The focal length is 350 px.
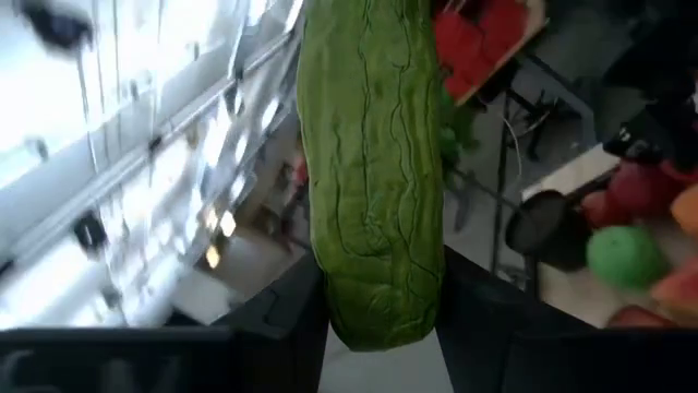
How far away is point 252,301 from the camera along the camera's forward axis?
67 mm

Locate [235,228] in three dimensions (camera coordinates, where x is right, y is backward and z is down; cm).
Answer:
(-167.8, -506.7, 40.3)

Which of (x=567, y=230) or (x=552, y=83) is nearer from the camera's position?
(x=567, y=230)

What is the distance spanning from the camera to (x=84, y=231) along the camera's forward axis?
3.437 meters

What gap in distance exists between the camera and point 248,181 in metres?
5.128

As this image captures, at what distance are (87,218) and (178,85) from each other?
1.563m

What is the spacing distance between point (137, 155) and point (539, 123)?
3.717 meters

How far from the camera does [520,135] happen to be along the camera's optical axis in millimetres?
3036

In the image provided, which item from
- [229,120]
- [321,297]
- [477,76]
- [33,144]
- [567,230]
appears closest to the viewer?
[321,297]

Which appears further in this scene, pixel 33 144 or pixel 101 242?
pixel 101 242

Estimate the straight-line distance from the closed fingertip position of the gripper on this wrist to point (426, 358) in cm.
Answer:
254.7

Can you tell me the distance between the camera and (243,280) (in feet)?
16.411

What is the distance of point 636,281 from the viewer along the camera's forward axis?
0.444 metres

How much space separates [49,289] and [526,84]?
4.900m

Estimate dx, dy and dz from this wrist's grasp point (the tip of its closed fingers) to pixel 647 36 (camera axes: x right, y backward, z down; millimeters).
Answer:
(260, -211, -169)

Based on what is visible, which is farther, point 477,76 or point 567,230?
point 477,76

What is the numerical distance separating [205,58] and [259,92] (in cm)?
115.8

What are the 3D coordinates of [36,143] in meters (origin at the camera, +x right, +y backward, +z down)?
(-2.341, -2.592, -0.423)

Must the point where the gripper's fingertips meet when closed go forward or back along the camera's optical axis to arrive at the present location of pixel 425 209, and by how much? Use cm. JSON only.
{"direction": "back", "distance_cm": 2.7}

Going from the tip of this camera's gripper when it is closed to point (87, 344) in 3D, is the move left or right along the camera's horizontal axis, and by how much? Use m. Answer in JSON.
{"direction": "left", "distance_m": 0.035}

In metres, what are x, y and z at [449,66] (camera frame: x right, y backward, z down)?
(0.627, -2.252, -0.860)

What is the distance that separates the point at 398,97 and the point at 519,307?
5.0 cm

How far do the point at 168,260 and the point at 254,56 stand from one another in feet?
9.809

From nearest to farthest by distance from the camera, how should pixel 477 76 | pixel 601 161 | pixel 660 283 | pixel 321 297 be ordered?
pixel 321 297, pixel 660 283, pixel 601 161, pixel 477 76

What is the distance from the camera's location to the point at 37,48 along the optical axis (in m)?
2.251

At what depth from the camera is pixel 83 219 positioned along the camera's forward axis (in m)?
3.350

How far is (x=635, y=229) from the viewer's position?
462 mm
